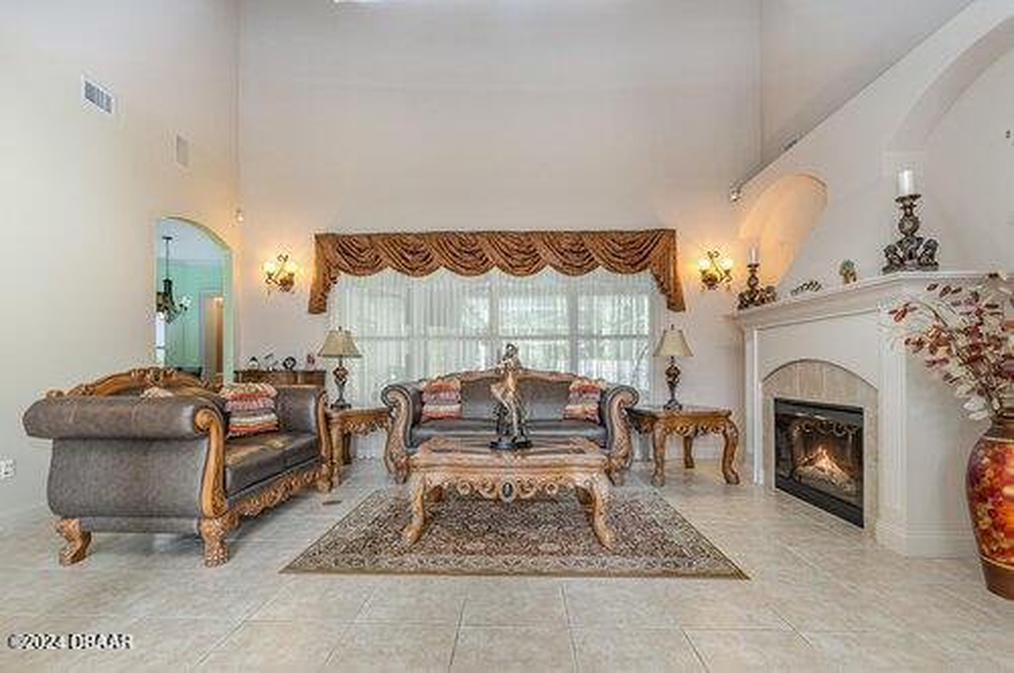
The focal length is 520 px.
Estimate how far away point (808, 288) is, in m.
3.801
